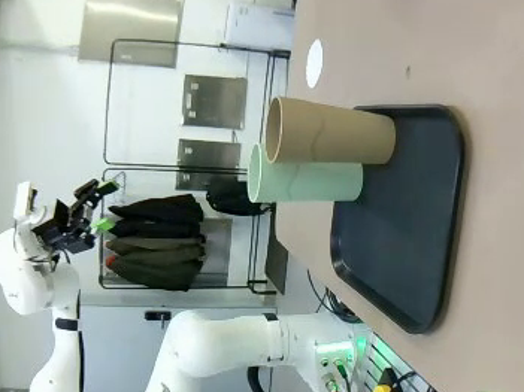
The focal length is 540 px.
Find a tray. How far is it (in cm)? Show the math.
Location: (402, 221)
Endpoints: (382, 312), (412, 106)
Apparent span = sqrt((412 - 382)**2 + (312 - 106)**2) = 208 px
Real span ~ 26.4 cm
Depth = focal length * real span / apparent span = 540 * 26.4 / 208 = 68.5 cm
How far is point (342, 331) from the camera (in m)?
1.13
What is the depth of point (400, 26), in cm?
67.6
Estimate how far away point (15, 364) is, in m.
4.38
